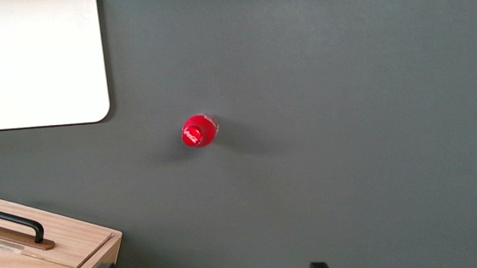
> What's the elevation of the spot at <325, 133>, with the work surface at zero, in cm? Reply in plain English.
Its height is 0.0 centimeters.
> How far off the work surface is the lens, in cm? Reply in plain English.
The camera is at 61.2 centimeters.
